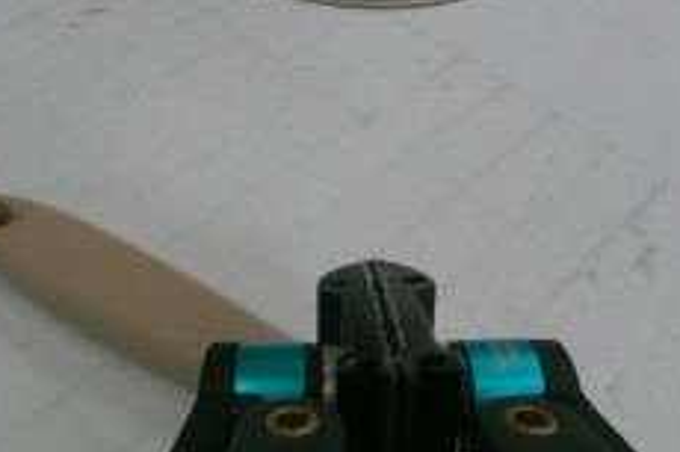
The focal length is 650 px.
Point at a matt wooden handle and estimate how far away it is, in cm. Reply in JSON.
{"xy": [84, 273], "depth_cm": 15.5}
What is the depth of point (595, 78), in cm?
21.5
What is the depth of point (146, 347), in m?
0.14
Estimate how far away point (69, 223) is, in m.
0.17
